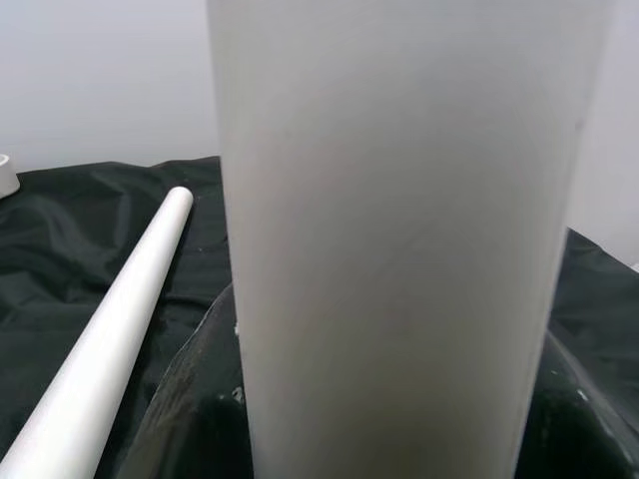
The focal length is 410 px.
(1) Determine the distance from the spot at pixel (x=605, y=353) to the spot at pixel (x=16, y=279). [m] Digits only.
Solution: 0.427
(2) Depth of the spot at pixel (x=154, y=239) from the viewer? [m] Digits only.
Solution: 0.330
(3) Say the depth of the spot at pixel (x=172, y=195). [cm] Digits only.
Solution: 40.2
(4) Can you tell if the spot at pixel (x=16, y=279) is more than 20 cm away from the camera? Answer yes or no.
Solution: Yes.
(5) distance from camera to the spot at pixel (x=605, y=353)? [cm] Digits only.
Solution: 25.4
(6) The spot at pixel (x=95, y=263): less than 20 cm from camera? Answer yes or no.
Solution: No.
